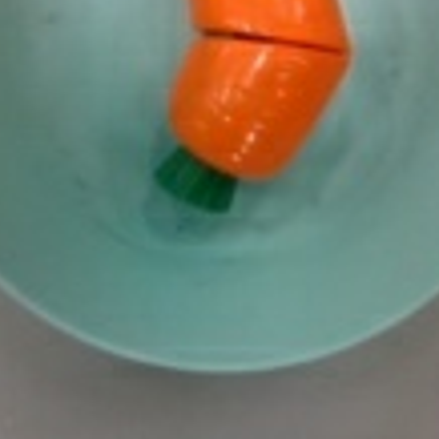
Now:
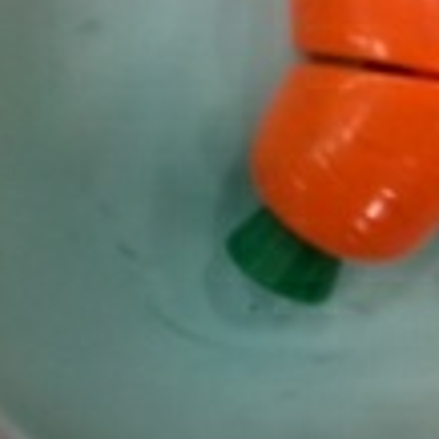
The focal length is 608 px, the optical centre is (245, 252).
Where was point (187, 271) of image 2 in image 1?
[133, 205]
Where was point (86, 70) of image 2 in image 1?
[52, 54]
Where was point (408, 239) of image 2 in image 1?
[281, 164]
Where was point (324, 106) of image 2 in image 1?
[216, 70]
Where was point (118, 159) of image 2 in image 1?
[78, 120]
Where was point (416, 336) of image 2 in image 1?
[307, 250]
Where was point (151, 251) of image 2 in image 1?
[105, 190]
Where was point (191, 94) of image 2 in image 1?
[132, 71]
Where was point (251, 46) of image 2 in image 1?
[176, 35]
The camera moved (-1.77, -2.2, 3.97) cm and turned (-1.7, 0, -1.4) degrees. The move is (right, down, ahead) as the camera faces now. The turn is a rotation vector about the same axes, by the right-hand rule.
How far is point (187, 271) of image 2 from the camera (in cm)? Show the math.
In image 1: (133, 205)
Lens distortion: small
Without the rotation = (133, 205) rotated by (1.7, 0, 1.4) degrees = (134, 184)
Parallax in y = 184 - 271 = -87 px
Pixels from centre = 184 - 252 = -68 px
Depth = (focal length × move down - pixels from centre × move ahead) / parallax = (608 × (-2.2) - (-68) × 3.97) / (-87) = (-1337.6 - (-269.96)) / (-87) = -1067.64 / (-87) = 12.3 cm
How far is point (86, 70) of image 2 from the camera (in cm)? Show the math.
In image 1: (52, 54)
Lens distortion: small
Without the rotation = (52, 54) rotated by (1.7, 0, 1.4) degrees = (55, 29)
Parallax in y = 29 - 70 = -41 px
Pixels from centre = 29 - 252 = -223 px
Depth = (focal length × move down - pixels from centre × move ahead) / parallax = (608 × (-2.2) - (-223) × 3.97) / (-41) = (-1337.6 - (-885.31)) / (-41) = -452.29 / (-41) = 11.0 cm
